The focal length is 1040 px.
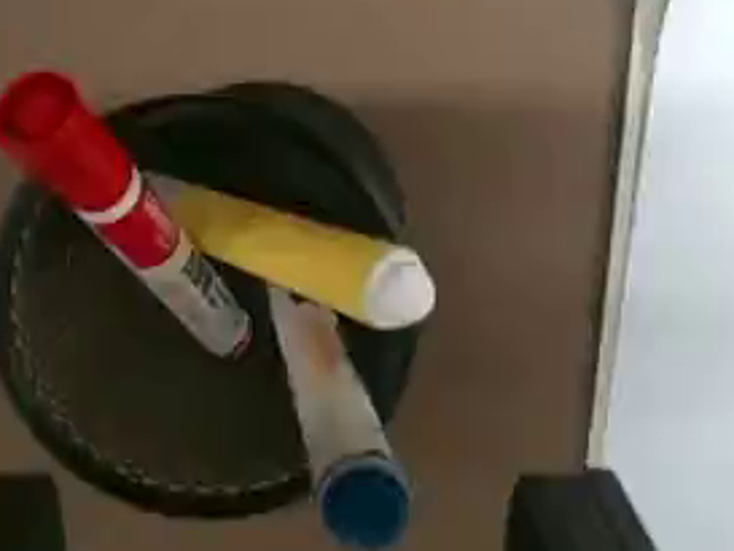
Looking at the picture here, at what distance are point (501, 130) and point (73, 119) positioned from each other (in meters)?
0.152

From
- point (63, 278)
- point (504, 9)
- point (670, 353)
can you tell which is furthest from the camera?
point (670, 353)

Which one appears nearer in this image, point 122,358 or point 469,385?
point 122,358

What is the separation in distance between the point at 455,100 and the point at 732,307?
102 millimetres

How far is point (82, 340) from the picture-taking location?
0.244 meters

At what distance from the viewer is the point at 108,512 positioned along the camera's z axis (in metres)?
0.334

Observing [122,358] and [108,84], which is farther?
[108,84]

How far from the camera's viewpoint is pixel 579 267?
1.013 ft

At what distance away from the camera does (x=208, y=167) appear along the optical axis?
0.764ft

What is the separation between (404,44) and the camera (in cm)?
29.4

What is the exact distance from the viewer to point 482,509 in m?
0.329

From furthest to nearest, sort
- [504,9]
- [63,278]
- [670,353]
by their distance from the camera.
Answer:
1. [670,353]
2. [504,9]
3. [63,278]

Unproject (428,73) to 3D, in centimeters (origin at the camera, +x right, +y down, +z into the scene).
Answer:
(1.8, -5.8, 29.6)

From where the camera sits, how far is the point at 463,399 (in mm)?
320

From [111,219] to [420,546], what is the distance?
0.561ft

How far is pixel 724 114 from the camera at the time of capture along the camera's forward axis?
293mm

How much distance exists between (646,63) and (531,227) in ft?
0.189

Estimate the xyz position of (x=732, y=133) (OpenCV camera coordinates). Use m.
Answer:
(0.104, -0.041, 0.294)

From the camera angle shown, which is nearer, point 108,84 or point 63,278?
point 63,278

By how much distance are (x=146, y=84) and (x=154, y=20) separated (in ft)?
0.062

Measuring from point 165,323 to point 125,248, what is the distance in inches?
2.24

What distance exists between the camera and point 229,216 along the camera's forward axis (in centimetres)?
22.8

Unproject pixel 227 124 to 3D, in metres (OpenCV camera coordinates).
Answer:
(-0.029, -0.032, 0.216)
